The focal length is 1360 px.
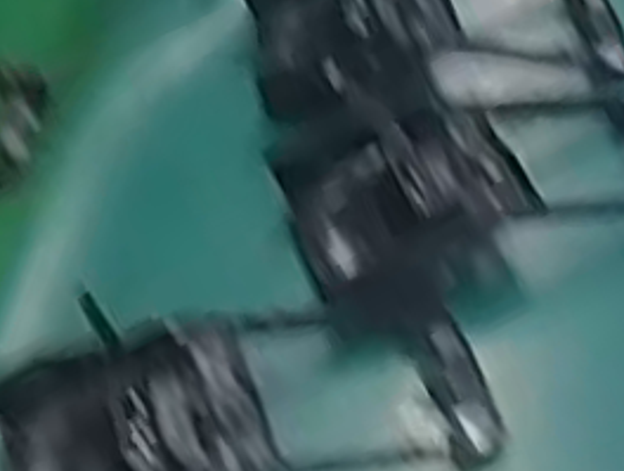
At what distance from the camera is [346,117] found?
58.9 cm

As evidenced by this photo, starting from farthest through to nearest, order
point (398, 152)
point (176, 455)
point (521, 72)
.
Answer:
point (521, 72)
point (398, 152)
point (176, 455)

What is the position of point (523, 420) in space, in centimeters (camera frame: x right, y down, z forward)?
(8.0, 7.0, 51.9)

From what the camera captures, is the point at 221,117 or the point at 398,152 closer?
the point at 398,152

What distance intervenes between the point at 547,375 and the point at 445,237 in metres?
0.070

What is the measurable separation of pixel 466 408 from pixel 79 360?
14.6 cm

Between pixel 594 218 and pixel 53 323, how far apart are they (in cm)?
23.8

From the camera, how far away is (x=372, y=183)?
1.900 feet

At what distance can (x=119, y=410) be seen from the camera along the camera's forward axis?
504 millimetres

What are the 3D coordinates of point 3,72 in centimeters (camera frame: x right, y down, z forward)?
(-14.7, -7.8, 66.4)

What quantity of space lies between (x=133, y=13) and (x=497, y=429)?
0.293m

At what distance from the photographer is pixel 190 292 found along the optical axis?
1.906 feet

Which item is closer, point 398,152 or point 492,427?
point 492,427

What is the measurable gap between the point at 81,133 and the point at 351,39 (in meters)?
0.129

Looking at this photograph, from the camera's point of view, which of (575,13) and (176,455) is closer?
(176,455)

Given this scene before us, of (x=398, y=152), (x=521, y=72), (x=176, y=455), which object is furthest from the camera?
(x=521, y=72)

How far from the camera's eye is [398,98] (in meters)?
0.592

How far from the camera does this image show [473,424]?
20.48 inches

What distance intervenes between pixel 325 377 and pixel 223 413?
0.054 metres

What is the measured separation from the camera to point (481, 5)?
27.16 inches

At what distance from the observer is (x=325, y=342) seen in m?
0.551

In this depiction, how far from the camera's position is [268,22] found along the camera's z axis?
661 millimetres

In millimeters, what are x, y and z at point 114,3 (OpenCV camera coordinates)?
(-98, -116, 686)
